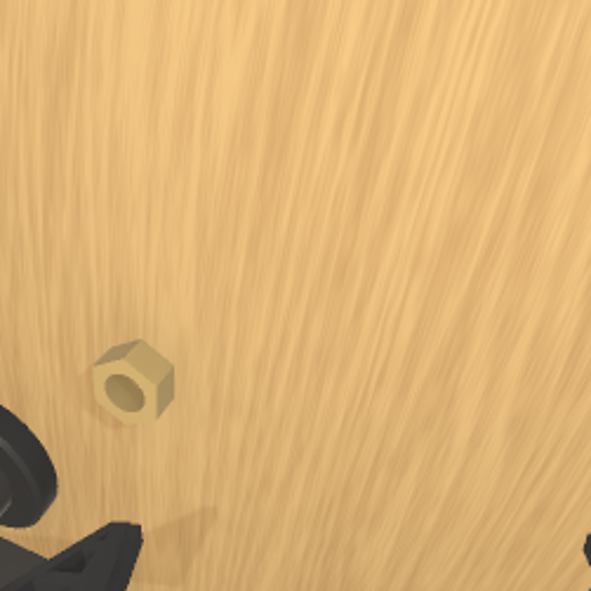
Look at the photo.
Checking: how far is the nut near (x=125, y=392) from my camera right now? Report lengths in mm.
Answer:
Approx. 292 mm.
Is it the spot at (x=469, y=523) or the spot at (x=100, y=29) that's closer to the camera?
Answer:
The spot at (x=100, y=29).
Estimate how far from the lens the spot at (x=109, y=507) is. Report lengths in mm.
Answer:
Approx. 349 mm.
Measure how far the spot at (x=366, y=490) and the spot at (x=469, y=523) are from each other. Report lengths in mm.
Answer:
Approx. 50 mm.
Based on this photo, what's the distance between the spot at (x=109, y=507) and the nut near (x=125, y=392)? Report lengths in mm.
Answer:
Approx. 98 mm.
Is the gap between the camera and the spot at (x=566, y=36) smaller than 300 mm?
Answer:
Yes.
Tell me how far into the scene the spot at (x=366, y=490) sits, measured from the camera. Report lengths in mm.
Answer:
Approx. 283 mm.
